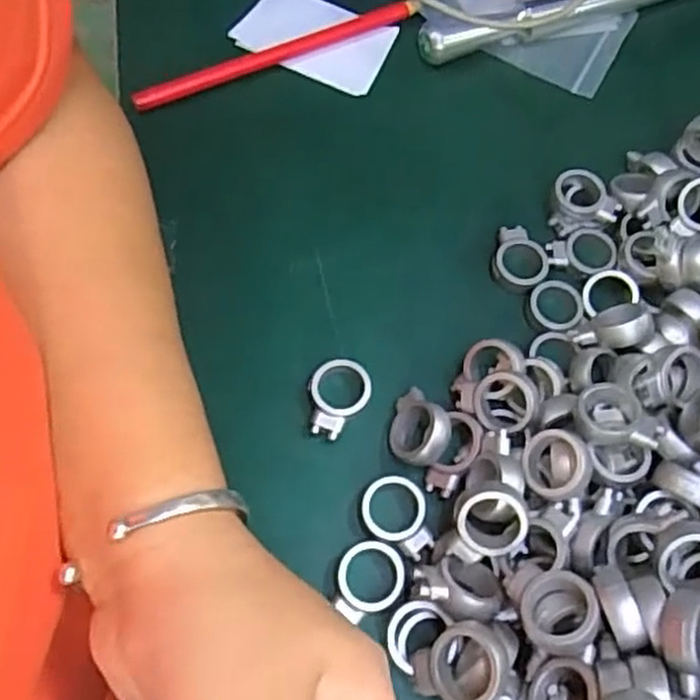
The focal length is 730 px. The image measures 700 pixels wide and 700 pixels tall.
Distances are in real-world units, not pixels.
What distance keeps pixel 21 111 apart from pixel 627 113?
295 mm

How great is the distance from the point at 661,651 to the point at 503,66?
1.005ft

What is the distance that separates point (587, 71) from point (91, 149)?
27.5cm

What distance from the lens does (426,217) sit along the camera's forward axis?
0.352m

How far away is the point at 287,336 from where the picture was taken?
33.3 cm

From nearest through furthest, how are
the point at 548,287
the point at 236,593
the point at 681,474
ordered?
the point at 236,593 < the point at 681,474 < the point at 548,287

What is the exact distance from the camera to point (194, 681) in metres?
0.194

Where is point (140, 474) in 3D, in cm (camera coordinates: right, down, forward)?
(-6.2, 3.7, 22.5)

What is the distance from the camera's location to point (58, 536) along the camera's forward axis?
0.237 meters

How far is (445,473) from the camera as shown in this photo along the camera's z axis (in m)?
0.297

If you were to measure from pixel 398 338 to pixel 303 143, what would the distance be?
127mm

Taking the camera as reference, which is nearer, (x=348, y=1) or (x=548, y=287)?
(x=548, y=287)

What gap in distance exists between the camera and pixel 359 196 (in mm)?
365

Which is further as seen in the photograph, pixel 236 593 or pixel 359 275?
pixel 359 275

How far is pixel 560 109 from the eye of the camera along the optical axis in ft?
1.261

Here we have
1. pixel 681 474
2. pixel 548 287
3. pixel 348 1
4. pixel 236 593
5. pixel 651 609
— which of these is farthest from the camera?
pixel 348 1

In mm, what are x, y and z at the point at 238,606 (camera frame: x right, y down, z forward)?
(-30, 69, 205)

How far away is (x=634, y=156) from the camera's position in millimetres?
360

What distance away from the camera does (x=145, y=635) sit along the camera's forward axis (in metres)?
0.206

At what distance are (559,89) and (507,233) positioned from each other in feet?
0.354

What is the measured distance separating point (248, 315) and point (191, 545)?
0.469 ft

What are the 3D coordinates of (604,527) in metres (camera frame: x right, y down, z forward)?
(0.096, 0.067, 0.271)

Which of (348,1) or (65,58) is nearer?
(65,58)
